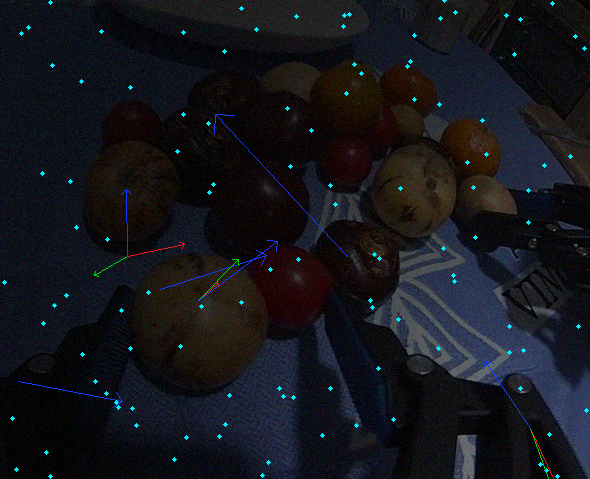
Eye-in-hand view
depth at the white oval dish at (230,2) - 304 mm
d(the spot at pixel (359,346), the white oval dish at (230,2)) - 348 mm
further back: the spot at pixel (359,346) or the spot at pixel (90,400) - the spot at pixel (359,346)
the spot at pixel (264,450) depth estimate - 108 mm
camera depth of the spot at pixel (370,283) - 140 mm
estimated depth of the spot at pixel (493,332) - 165 mm
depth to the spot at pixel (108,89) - 186 mm
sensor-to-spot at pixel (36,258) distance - 117 mm
